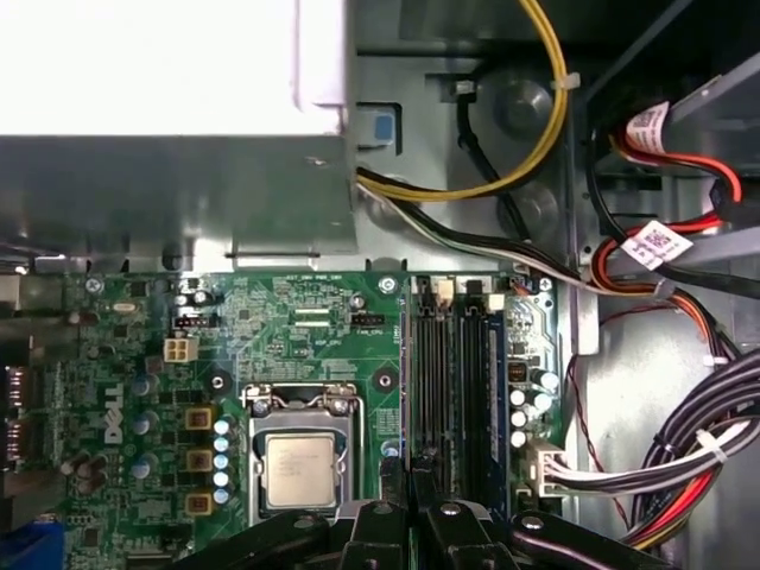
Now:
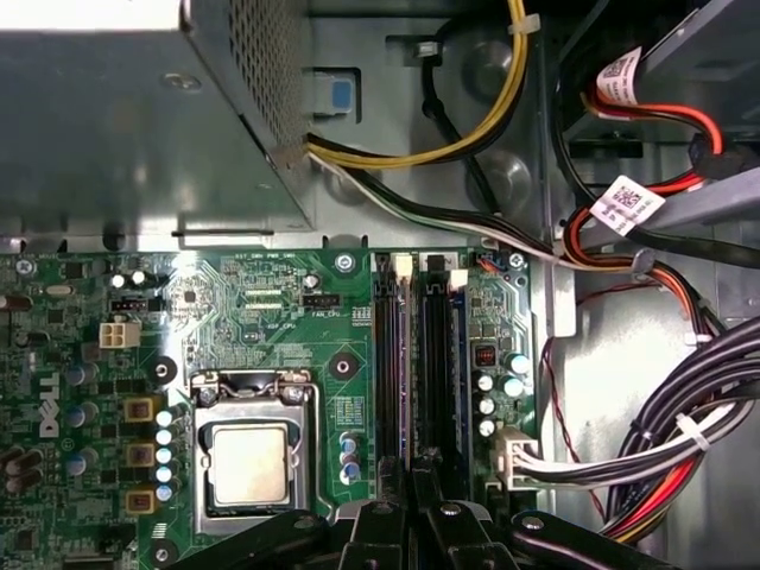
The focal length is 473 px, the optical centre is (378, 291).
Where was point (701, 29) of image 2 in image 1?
[724, 93]
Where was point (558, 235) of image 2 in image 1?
[583, 261]
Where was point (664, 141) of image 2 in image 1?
[681, 175]
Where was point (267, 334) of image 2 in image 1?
[316, 350]
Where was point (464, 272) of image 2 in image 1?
[501, 296]
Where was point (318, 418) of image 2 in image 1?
[363, 428]
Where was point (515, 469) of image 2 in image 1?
[546, 477]
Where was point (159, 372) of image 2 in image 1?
[215, 384]
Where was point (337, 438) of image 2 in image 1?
[379, 447]
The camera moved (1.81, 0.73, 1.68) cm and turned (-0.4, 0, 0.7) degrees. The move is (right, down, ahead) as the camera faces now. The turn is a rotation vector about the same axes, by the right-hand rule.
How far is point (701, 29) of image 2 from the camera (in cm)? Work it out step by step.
Same point in image 1: (724, 93)
Lens distortion: small
Without the rotation = (724, 93) rotated by (0.4, 0, -0.7) degrees = (723, 85)
Disparity in y = 85 - 29 = 56 px
Pixels from centre = 85 - 291 = -206 px
Depth = (focal length * move down - pixels from centre * move ahead) / disparity = (473 * 0.73 - (-206) * 1.68) / 56 = (345.29 - (-346.08)) / 56 = 691.37 / 56 = 12.3 cm
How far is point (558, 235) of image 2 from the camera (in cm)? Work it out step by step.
Same point in image 1: (583, 261)
Lens distortion: small
Without the rotation = (583, 261) rotated by (0.4, 0, -0.7) degrees = (583, 255)
Disparity in x = 583 - 558 = 25 px
Pixels from centre = 583 - 378 = 205 px
Depth = (focal length * move right - pixels from centre * move ahead) / disparity = (473 * 1.81 - 205 * 1.68) / 25 = (856.13 - 344.4) / 25 = 511.73 / 25 = 20.5 cm
